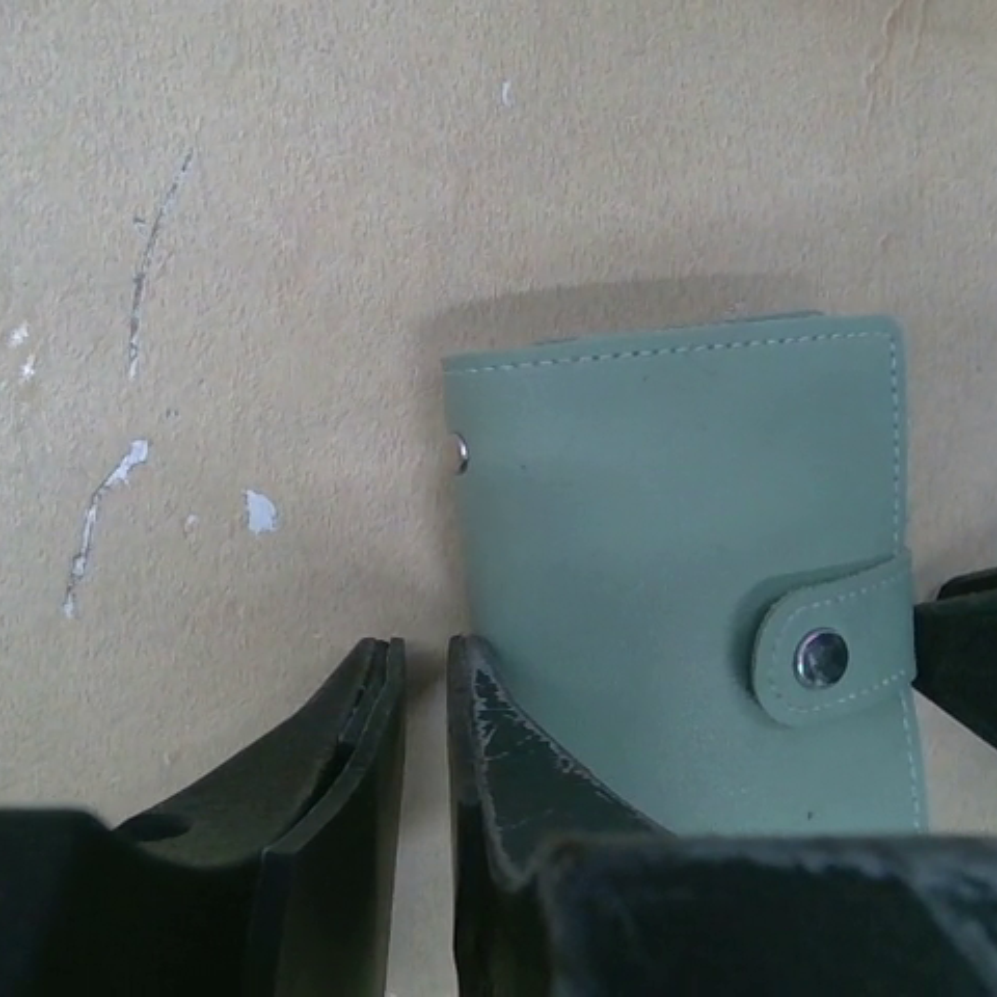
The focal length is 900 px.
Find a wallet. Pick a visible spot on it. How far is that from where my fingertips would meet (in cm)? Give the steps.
Where the fingertips would meet: pixel (425, 658), depth ~ 14.8 cm
Wallet: pixel (682, 482), depth ~ 13.8 cm
Ahead = object depth - fingertip depth = 13.8 - 14.8 = -1.0 cm
Right of the fingertips ~ 4.0 cm
Down from the fingertips ~ -2.9 cm
Straight-line distance = sqrt(ahead**2 + right**2 + down**2) = sqrt((-1.0)**2 + 4.0**2 + (-2.9)**2) = 5.0 cm
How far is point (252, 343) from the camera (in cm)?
14.4
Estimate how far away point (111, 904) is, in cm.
3.7
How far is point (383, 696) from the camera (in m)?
0.116
